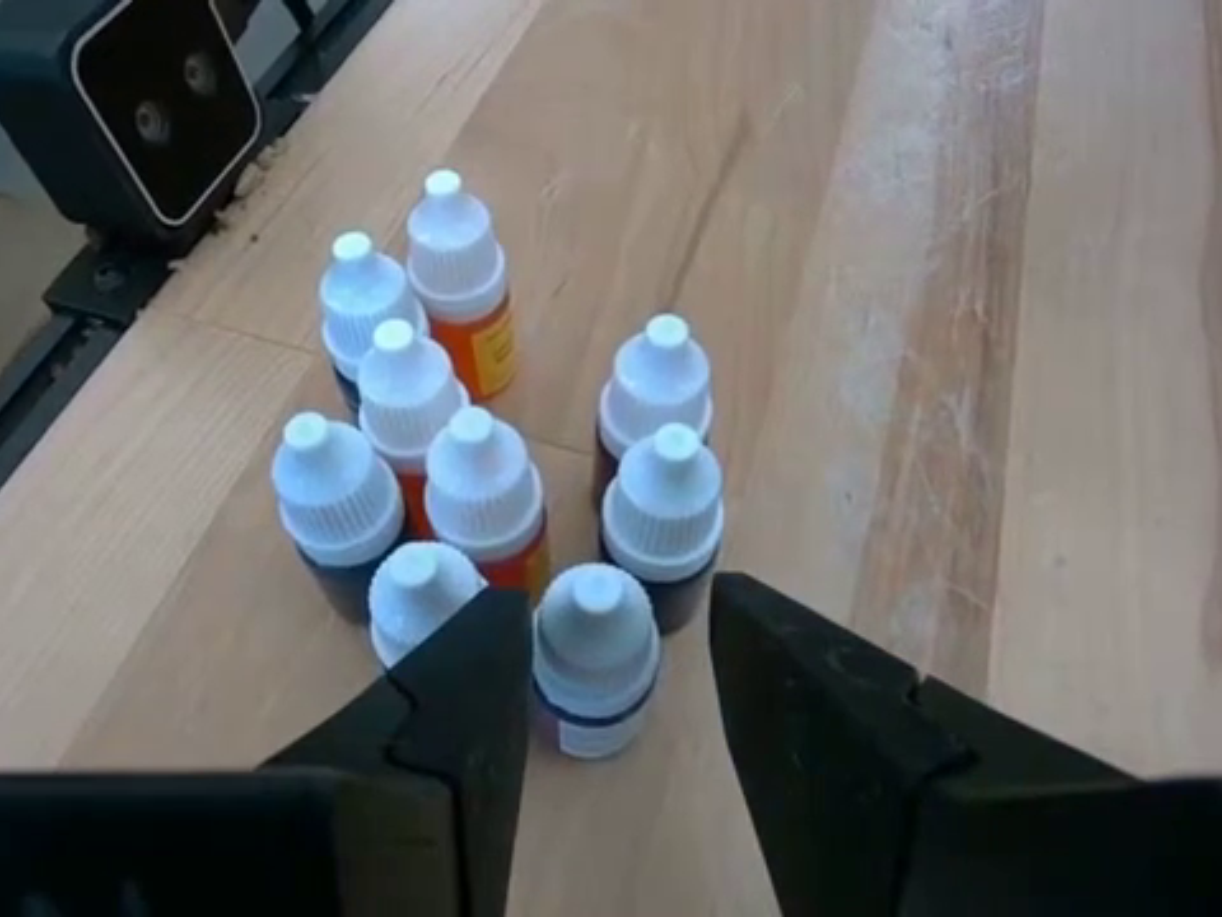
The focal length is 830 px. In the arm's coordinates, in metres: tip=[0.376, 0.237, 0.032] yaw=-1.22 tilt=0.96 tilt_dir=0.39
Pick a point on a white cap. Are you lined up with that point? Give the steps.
White cap: at (332, 475)
Going straight down, the gripper lands at: (623, 605)
Offset right in the picture ≈ -0.040 m
Offset up in the picture ≈ 0.017 m
Picture right, in the arm's axes = (cos(yaw), sin(yaw)) = (cos(-1.22), sin(-1.22)) = (0.344, -0.939)
Picture up, in the arm's axes = (-sin(yaw), cos(yaw)) = (0.939, 0.344)
Move = offset right * picture right + offset up * picture up = -0.040 * (0.344, -0.939) + 0.017 * (0.939, 0.344) = (0.002, 0.043) m
New position = tip + move = (0.376, 0.237) + (0.002, 0.043) = (0.378, 0.280) m
Length of the move = sqrt(0.002^2 + 0.043^2) = 0.043 m
Lined up (within 0.02 m)? 0.043 >= 0.02, so no
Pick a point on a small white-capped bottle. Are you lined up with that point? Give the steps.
Small white-capped bottle: at (660, 505)
Going straight down, the gripper lands at: (623, 605)
Offset right in the picture ≈ 0.006 m
Offset up in the picture ≈ 0.013 m
Picture right, in the arm's axes = (cos(yaw), sin(yaw)) = (cos(-1.22), sin(-1.22)) = (0.344, -0.939)
Picture up, in the arm's axes = (-sin(yaw), cos(yaw)) = (0.939, 0.344)
Move = offset right * picture right + offset up * picture up = 0.006 * (0.344, -0.939) + 0.013 * (0.939, 0.344) = (0.014, -0.001) m
New position = tip + move = (0.376, 0.237) + (0.014, -0.001) = (0.390, 0.236) m
Length of the move = sqrt(0.014^2 + (-0.001)^2) = 0.014 m
Lined up (within 0.02 m)? 0.014 < 0.02, so yes
